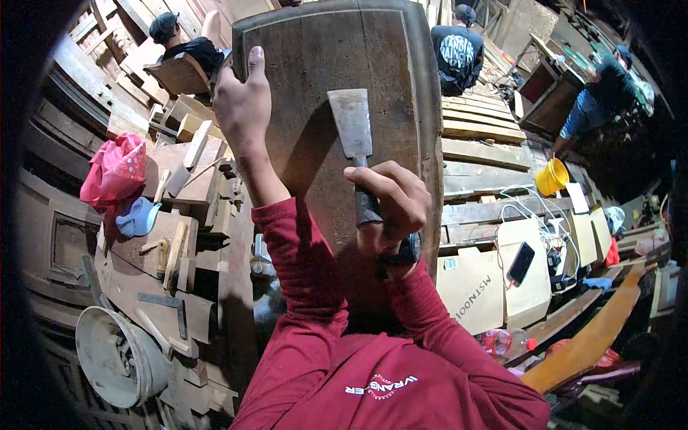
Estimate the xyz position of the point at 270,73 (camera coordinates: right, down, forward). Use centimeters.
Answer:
(-9.9, -16.9, 21.7)

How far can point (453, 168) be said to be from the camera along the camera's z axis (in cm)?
148.2

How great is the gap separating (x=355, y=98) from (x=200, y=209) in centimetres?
65.8

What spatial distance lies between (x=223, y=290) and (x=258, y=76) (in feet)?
2.411

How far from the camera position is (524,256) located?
605mm

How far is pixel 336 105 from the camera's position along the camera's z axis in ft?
0.737

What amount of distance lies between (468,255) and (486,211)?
38.5 cm

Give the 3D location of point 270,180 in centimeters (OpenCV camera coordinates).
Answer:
(-8.9, -3.3, 22.7)

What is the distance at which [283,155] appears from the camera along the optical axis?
0.861 ft

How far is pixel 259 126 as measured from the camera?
20.7 centimetres

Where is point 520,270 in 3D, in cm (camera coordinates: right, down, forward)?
(60.4, 21.2, 59.0)

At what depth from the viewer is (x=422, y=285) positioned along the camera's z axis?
1.006 feet

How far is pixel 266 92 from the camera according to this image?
205mm

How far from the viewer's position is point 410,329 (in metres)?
0.324

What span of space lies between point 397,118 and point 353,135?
0.266 feet

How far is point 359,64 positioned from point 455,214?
74.1 centimetres

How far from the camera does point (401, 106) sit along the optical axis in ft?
0.824

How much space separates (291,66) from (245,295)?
34.82 inches
